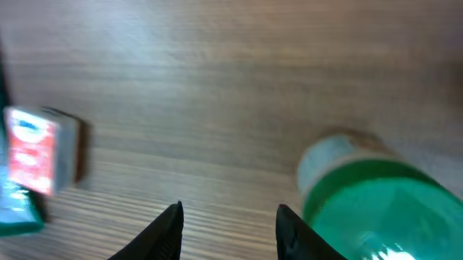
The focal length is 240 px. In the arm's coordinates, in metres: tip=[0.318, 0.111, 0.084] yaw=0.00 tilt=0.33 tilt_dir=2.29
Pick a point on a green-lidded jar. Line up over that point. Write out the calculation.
Green-lidded jar: at (380, 210)
Where the gripper would land: (256, 153)
Offset right in the image ~ 0.057 m
Offset up in the image ~ 0.006 m (as if seen from straight overhead; perspective puts the point's pixel below the landing spot)
Image right, in the arm's axes = (cos(yaw), sin(yaw)) = (cos(0.00), sin(0.00)) = (1.000, 0.000)
Image up, in the arm's axes = (-sin(yaw), cos(yaw)) = (0.000, 1.000)
Move = offset right * image right + offset up * image up = 0.057 * (1.000, 0.000) + 0.006 * (0.000, 1.000) = (0.057, 0.006) m
New position = tip + move = (0.318, 0.111) + (0.057, 0.006) = (0.375, 0.117) m
Length of the move = sqrt(0.057**2 + 0.006**2) = 0.057 m
Lined up before moving (within 0.02 m)? 0.057 >= 0.02, so no
